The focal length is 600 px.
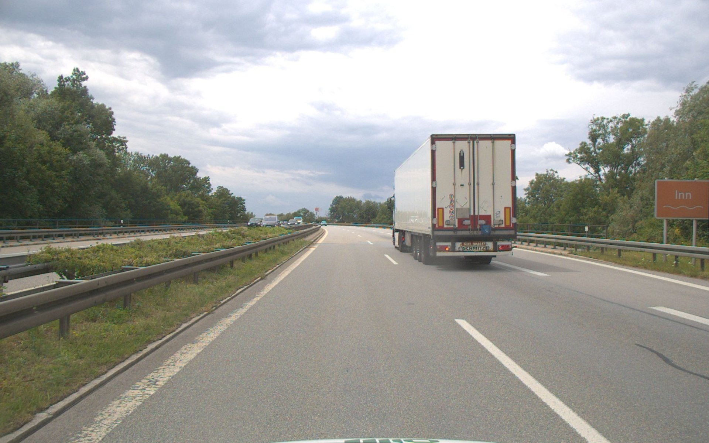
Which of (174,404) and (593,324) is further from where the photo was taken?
(593,324)

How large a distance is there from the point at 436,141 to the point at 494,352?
420 inches

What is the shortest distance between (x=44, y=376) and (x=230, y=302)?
241 inches

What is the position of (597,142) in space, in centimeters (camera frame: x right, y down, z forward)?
(3111, -945, 7827)

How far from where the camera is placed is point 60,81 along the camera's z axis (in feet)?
239

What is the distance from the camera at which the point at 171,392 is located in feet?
17.9

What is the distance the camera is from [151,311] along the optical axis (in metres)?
9.03

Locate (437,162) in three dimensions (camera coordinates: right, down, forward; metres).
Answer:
(2.22, -1.53, 17.24)

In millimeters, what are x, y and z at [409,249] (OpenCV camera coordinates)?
(2267, 1402, 27544)

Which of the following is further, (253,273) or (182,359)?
(253,273)

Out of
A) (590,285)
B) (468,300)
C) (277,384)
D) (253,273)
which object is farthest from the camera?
(253,273)

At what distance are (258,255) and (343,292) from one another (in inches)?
343

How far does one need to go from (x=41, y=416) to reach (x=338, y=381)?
8.62ft

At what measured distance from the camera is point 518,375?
620 centimetres

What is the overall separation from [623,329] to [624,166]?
69352mm

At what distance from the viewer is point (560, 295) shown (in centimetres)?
1286

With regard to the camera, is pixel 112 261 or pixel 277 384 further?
pixel 112 261

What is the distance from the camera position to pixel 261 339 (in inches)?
317

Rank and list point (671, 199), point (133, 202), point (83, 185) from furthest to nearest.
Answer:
1. point (133, 202)
2. point (83, 185)
3. point (671, 199)

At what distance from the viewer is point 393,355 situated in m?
7.11

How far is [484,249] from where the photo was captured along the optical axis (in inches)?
677

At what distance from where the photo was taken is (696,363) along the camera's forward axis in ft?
22.1

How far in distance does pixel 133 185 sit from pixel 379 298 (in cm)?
7394
